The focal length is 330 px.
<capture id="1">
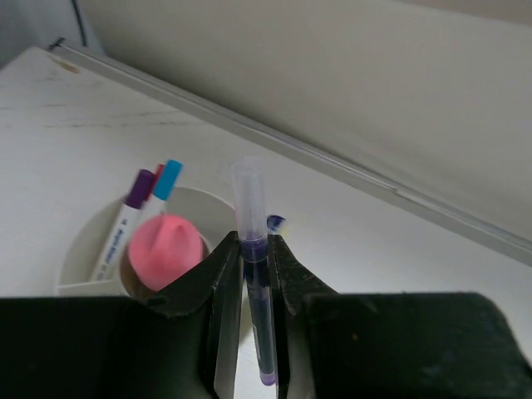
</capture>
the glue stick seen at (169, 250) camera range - 18.2 cm.
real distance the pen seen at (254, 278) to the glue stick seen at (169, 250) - 7.1 cm.
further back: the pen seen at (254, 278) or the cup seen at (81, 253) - The cup.
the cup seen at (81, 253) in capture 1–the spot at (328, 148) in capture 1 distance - 32.7 cm.
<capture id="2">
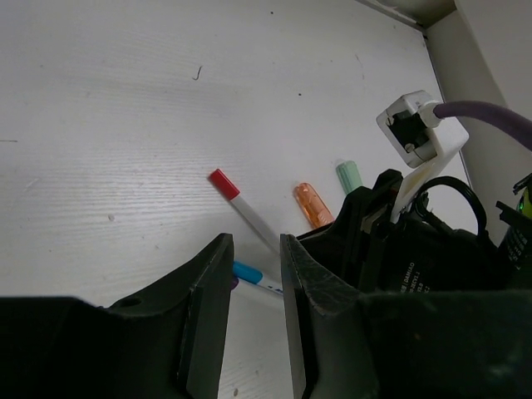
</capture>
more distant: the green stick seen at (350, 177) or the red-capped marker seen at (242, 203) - The green stick.
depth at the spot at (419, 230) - 20.5 cm.
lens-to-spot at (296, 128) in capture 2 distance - 38.4 cm.
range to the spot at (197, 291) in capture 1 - 8.2 cm.
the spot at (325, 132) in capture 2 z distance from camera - 41.3 cm.
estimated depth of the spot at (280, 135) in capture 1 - 45.1 cm.
